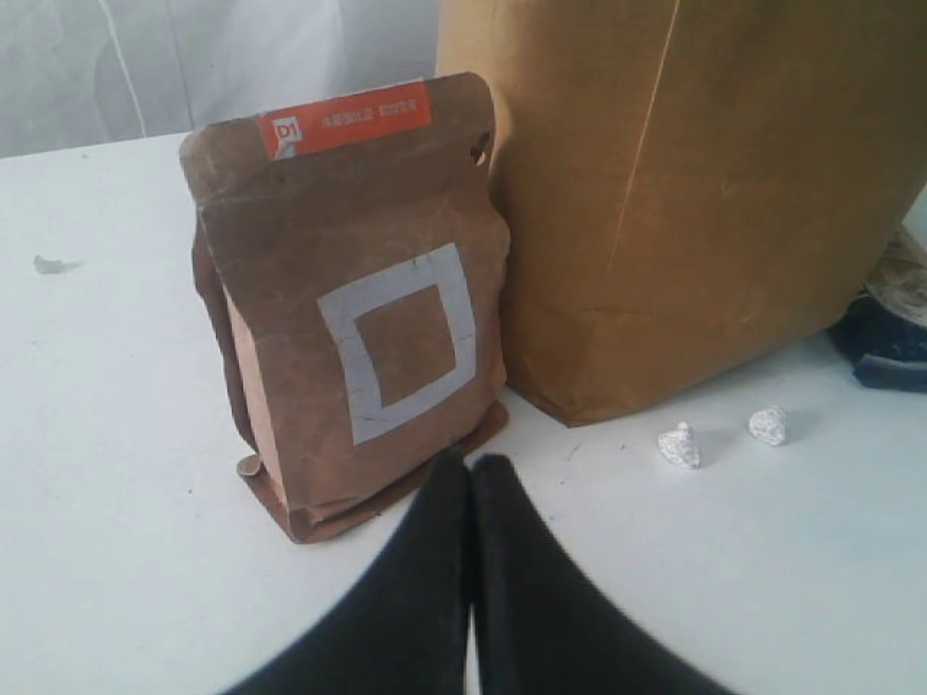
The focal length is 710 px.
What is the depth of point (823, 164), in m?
0.27
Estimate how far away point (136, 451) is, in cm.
32.7
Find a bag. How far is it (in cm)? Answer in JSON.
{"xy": [352, 242], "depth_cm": 24.8}
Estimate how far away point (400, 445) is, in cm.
28.2
